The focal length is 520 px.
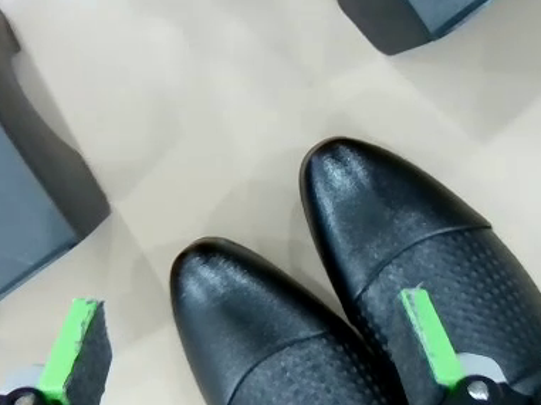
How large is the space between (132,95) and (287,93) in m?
0.087

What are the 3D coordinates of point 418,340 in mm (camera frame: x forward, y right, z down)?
(118, 35, 33)

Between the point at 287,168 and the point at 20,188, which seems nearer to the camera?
the point at 20,188

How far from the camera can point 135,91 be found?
27.9 cm

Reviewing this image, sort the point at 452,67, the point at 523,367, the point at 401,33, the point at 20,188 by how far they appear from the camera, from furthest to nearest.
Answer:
the point at 452,67 → the point at 401,33 → the point at 20,188 → the point at 523,367

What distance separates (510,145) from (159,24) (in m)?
0.210

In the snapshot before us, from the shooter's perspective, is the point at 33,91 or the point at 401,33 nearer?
the point at 401,33

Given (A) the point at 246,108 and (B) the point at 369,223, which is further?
(A) the point at 246,108

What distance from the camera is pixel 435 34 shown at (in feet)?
0.684

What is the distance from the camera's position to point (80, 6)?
0.929ft

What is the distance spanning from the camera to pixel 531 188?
0.261 metres

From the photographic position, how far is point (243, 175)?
0.273 m

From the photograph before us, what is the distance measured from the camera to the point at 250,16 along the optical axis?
0.906 ft

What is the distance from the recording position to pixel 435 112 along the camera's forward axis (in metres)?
0.266

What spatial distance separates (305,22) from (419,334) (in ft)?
0.668

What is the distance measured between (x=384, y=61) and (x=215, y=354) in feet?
0.575

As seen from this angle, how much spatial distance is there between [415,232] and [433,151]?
0.201ft

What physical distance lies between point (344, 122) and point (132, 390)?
7.47 inches

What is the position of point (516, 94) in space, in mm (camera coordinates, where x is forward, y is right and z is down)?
(263, 139, -58)

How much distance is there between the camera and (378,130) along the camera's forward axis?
26.8cm

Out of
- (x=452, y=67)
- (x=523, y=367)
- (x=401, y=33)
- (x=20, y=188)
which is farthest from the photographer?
(x=452, y=67)

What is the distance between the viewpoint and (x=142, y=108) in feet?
0.912

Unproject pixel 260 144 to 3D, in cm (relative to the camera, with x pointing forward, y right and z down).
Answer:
(27.3, -0.5, -3.1)
